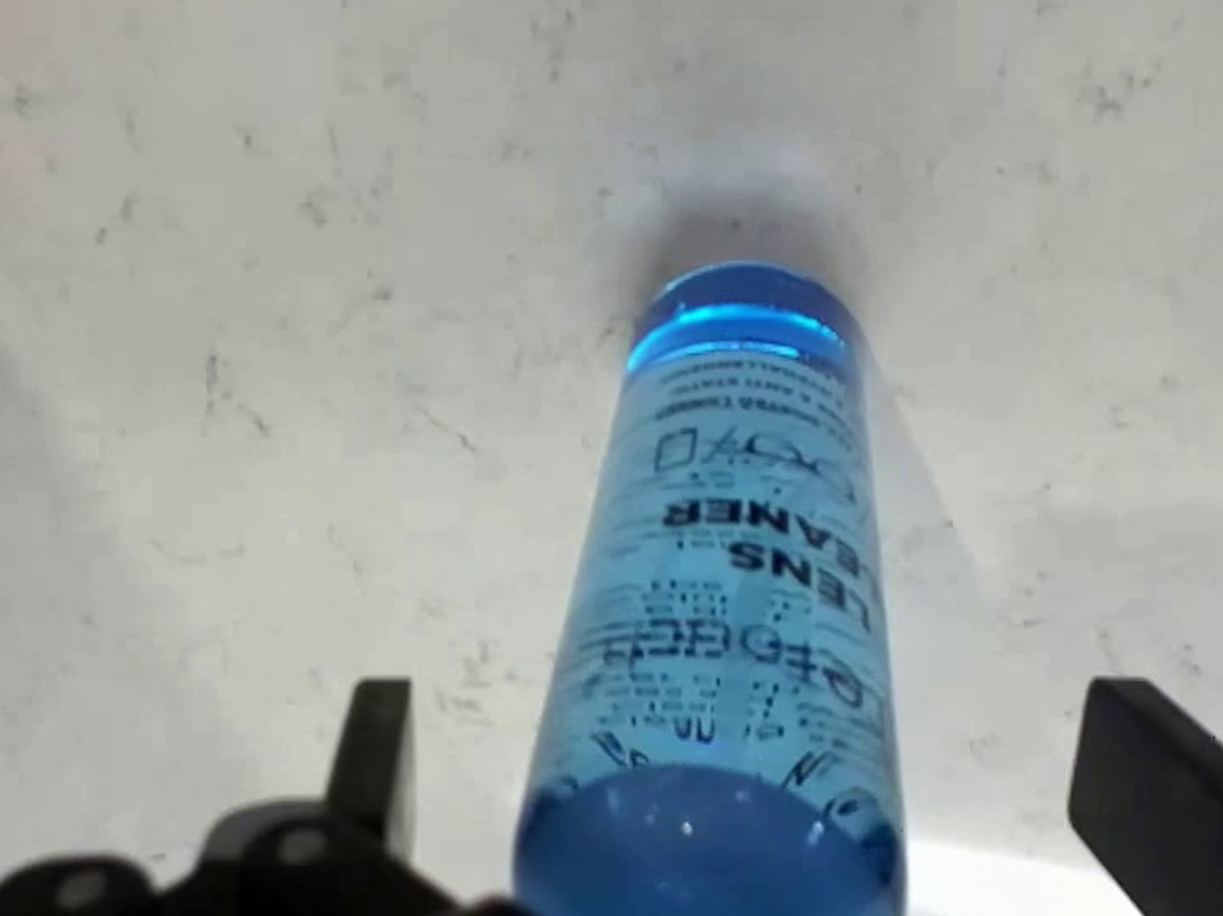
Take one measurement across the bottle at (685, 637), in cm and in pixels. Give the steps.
Physical size ~ 4.3 cm
Opposite edges: (562, 644), (885, 628)
Size in the image = sqrt((885 - 562)**2 + (644 - 628)**2) = 323 px
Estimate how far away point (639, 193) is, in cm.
25.2
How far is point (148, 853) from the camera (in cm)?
36.1
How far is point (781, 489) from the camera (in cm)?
17.6
